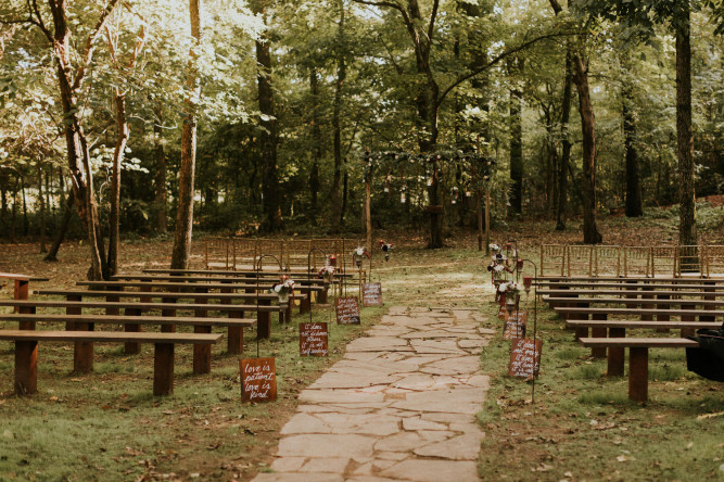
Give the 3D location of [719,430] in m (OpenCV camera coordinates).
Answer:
(2.49, 1.32, 4.35)

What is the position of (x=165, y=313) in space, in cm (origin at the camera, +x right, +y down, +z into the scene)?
(-278, 102, 880)

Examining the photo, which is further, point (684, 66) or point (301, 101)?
point (301, 101)

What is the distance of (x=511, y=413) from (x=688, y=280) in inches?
236

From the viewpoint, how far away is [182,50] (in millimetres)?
11180

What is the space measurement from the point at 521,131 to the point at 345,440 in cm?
2711

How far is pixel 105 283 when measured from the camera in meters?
8.84

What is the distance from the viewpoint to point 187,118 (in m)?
10.2

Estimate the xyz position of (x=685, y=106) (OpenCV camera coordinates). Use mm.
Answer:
(6366, -2638, 12250)

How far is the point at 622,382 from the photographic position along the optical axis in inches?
236

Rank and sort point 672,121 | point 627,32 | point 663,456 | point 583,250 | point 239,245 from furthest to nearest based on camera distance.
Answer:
point 672,121, point 583,250, point 239,245, point 627,32, point 663,456

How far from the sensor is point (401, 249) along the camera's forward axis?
22531 mm

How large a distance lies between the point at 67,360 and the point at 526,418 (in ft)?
18.2

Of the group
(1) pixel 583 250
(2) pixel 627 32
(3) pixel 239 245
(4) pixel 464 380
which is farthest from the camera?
(1) pixel 583 250

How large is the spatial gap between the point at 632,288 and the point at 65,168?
13.1 m

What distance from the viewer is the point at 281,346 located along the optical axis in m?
7.77

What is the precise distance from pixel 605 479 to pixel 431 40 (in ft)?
65.1

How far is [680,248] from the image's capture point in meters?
11.6

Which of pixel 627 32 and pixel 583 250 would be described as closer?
pixel 627 32

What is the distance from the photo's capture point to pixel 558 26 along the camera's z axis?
61.4 feet

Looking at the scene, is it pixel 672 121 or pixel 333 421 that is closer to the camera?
pixel 333 421

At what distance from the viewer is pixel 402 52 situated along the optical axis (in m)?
27.3

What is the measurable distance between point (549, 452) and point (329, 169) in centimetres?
2768
